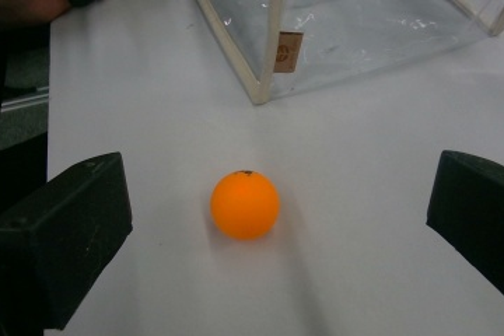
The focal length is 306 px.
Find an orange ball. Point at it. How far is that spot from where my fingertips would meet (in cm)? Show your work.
Where the fingertips would meet: at (280, 185), depth ≈ 11.2 cm
Orange ball: at (245, 205), depth ≈ 16.6 cm
Forward = object depth - fingertip depth = 16.6 - 11.2 = 5.4 cm
Right of the fingertips ≈ -1.5 cm
Down from the fingertips ≈ 1.4 cm
Distance = √(forward² + right² + down²) = √(5.4² + (-1.5)² + 1.4²) = 5.8 cm
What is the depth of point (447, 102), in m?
0.245
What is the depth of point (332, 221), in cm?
19.4
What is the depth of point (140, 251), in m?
0.186
